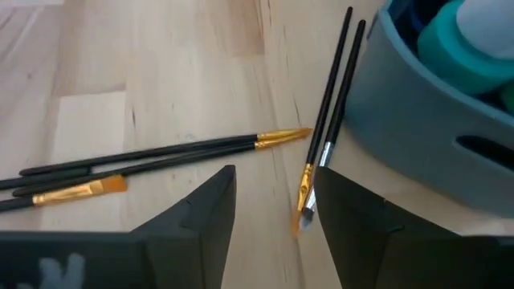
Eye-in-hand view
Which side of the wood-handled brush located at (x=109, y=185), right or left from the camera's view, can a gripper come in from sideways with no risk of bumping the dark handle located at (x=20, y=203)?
right
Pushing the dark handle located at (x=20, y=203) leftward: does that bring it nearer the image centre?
no
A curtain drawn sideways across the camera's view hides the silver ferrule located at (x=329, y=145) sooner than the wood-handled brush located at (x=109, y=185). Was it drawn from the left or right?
right
